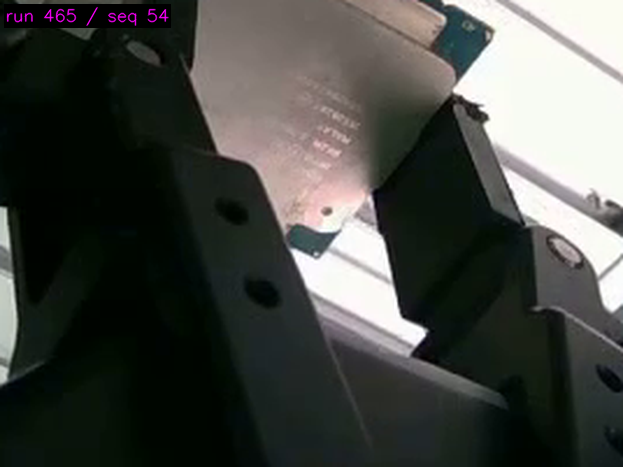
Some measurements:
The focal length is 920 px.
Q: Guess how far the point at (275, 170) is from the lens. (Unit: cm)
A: roughly 14.8 centimeters
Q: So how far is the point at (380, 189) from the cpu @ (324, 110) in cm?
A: roughly 1.9 centimeters
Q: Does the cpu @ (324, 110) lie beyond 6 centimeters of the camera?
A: yes
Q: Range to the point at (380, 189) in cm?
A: roughly 15.3 centimeters
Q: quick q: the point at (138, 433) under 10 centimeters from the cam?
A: yes
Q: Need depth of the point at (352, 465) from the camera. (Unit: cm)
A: roughly 6.8 centimeters
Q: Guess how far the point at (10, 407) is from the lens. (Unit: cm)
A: roughly 6.9 centimeters
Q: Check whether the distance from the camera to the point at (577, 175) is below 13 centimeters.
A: no
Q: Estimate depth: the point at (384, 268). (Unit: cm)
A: roughly 30.0 centimeters
